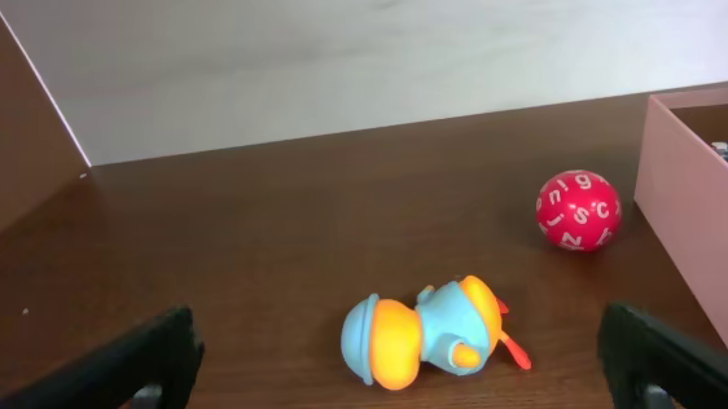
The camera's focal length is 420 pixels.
If the image centre were the origin and the x-axis pointed left, would the red numbered ball's x value be positive or negative? Format: JSON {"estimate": "negative"}
If the picture were mirrored top-to-bottom, would the red numbered ball then sit nearer the bottom edge than the duck toy? Format: JSON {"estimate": "yes"}
Bucketing x into two bins where bin 0 is the left half, which does the red numbered ball fall in, column 0 or column 1? Format: JSON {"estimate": "column 1"}
Which is safer from a crop that removes the bottom part of the photo, the red numbered ball or the duck toy? Format: JSON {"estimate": "the red numbered ball"}
